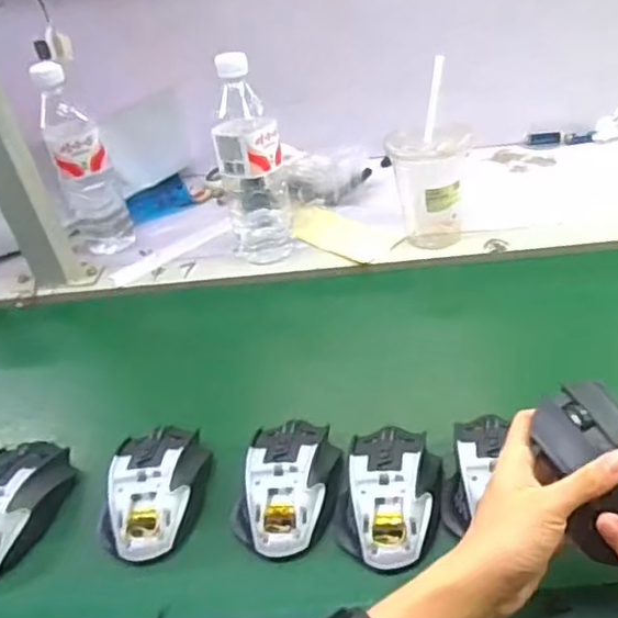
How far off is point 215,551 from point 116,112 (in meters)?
0.620

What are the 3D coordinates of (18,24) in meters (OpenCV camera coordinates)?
(-0.291, -0.290, 0.738)

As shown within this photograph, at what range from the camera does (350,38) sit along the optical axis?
0.931m

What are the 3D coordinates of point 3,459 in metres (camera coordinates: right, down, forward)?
(-0.240, 0.120, 0.592)

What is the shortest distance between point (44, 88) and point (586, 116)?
2.263ft

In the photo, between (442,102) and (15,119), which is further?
(442,102)

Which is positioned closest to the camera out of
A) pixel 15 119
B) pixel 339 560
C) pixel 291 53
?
pixel 339 560

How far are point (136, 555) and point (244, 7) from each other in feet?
2.252

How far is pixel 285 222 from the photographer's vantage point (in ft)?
2.638

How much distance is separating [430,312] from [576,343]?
19.4 cm

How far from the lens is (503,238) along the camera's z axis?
2.515 feet

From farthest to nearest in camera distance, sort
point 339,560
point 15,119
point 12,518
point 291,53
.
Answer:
1. point 291,53
2. point 15,119
3. point 12,518
4. point 339,560

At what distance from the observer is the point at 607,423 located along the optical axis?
403mm

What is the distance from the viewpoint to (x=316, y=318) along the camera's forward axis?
2.661ft

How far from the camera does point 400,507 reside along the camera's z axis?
0.482 m

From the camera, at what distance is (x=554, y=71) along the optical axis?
91.6 centimetres

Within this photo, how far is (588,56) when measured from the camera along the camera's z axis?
89.4cm

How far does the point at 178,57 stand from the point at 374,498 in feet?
2.180

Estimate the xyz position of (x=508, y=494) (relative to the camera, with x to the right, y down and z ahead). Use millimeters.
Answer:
(117, 108, 391)

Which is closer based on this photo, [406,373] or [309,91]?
[406,373]

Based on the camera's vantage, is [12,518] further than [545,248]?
No

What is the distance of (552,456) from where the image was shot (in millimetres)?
414

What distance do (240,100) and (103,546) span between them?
17.36 inches
